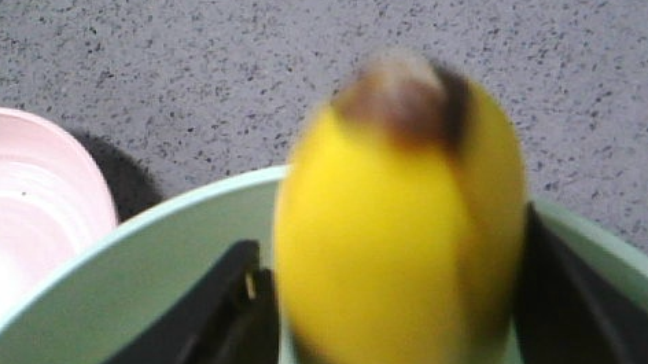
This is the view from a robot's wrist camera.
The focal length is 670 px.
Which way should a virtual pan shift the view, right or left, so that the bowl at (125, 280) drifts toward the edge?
right
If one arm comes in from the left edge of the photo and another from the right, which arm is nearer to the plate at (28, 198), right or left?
left
